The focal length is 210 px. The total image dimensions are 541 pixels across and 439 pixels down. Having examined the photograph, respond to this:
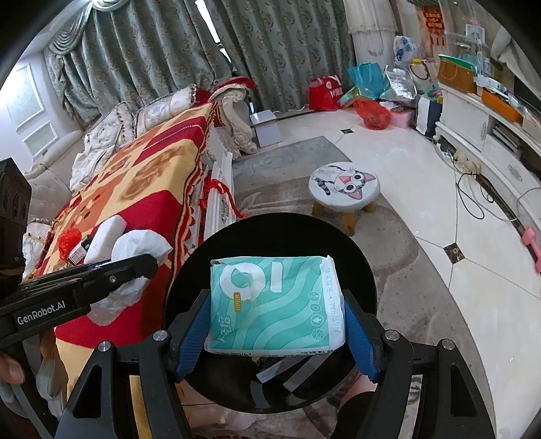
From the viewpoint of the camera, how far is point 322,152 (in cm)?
117.3

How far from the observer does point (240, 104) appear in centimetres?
120.6

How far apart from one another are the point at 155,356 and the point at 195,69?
2.04 meters

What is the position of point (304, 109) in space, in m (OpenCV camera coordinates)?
(0.325, -1.336, 1.804)

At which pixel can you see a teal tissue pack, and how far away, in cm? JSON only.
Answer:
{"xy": [274, 304], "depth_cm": 10.4}

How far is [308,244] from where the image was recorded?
0.763ft

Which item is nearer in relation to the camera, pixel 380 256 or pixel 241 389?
pixel 241 389

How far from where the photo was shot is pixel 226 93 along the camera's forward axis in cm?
100.8

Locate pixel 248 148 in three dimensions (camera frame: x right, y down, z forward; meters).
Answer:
(-0.160, -0.628, 1.321)

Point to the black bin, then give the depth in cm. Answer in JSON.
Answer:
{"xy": [271, 236], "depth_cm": 24.8}

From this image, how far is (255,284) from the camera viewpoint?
0.362 ft

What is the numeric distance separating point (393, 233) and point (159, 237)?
795mm

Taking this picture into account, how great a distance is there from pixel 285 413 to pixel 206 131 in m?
0.94

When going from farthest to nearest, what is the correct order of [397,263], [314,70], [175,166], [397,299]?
[314,70] → [397,263] → [397,299] → [175,166]

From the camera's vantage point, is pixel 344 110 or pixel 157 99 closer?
pixel 157 99

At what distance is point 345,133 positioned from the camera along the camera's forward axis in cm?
128.8

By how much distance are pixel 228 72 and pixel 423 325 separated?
2.13 m

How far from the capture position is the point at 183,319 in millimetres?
86

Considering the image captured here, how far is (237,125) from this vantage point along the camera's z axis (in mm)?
1189
